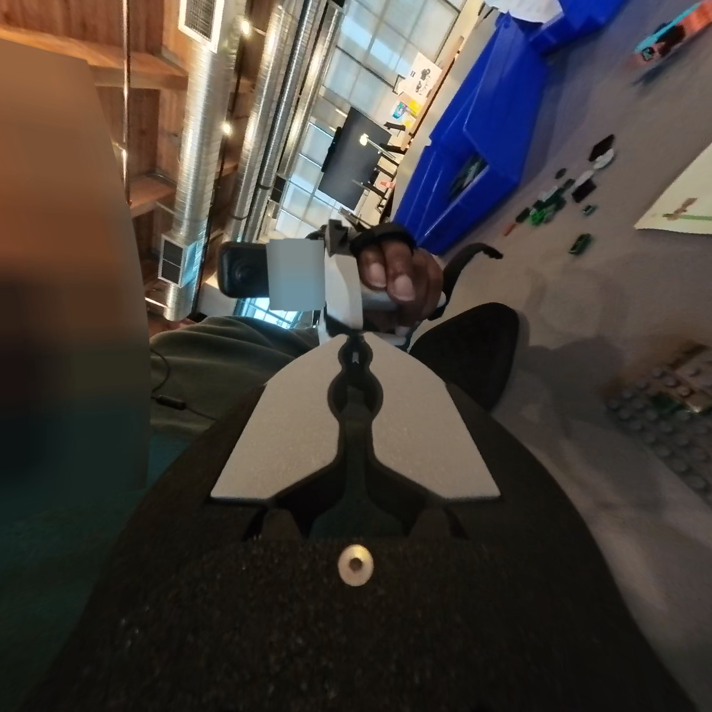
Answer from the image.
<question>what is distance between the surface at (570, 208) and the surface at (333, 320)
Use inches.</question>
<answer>10.3 inches</answer>
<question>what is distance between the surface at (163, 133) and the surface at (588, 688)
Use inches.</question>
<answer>194.4 inches</answer>
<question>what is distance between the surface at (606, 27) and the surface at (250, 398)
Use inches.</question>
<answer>23.7 inches</answer>
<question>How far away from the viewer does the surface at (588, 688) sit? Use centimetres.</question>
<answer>3.8 centimetres</answer>
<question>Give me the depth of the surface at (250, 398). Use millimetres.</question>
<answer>90 millimetres</answer>
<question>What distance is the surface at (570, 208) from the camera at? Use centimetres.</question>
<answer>27.4 centimetres</answer>
